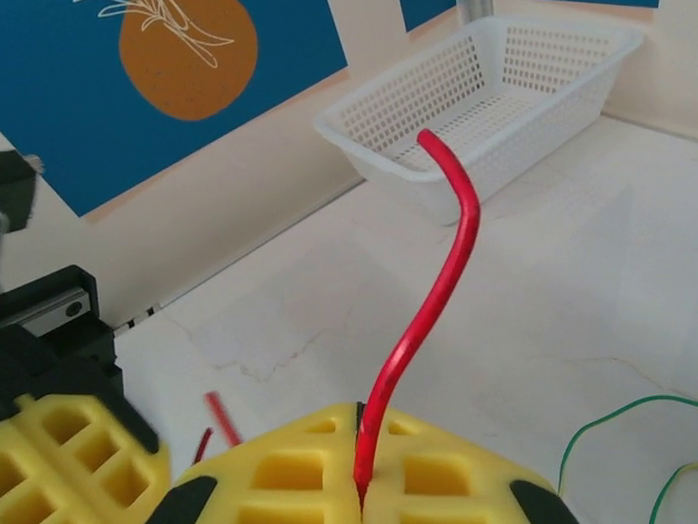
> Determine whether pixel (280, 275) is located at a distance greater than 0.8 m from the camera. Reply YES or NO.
NO
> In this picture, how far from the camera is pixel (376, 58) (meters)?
0.671 m
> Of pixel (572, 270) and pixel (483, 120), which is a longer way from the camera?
pixel (483, 120)
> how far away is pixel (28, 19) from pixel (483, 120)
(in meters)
0.560 m
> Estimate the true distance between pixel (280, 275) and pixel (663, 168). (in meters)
0.456 m
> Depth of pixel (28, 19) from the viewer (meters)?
0.453 m
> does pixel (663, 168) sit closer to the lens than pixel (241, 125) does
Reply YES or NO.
YES
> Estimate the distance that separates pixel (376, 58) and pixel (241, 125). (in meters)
0.225 m
